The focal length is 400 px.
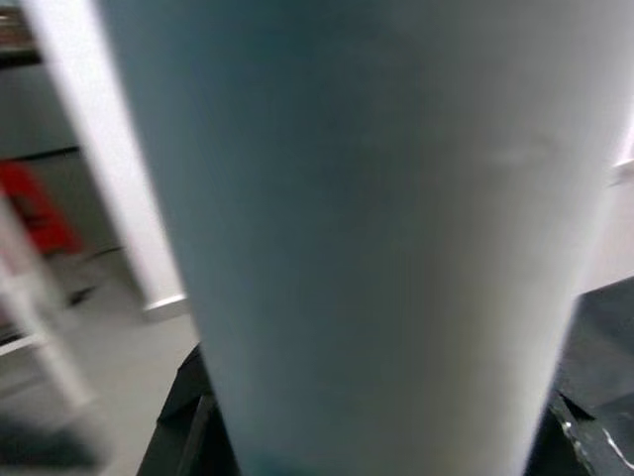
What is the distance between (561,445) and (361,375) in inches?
1.41

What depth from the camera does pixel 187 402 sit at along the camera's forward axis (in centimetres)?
6.4

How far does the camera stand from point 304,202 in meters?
0.043

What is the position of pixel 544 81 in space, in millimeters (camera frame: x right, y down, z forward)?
(22, -14, 39)

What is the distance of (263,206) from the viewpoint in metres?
0.044

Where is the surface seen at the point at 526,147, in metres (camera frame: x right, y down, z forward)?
(0.021, -0.009, 0.041)

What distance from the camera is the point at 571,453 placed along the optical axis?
6.0 centimetres

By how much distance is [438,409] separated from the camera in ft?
0.184

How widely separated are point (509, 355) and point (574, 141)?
0.092 ft

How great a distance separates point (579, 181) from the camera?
0.148 feet

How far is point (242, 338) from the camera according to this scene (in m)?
0.054

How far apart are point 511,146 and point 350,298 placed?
0.024 metres

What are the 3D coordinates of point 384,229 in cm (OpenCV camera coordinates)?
(0.7, 0.0, 4.3)

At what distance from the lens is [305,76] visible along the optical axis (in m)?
0.038

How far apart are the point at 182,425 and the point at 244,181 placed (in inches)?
1.69

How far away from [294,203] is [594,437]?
5.9cm

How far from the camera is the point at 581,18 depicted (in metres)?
0.037

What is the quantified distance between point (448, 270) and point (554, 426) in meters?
0.039
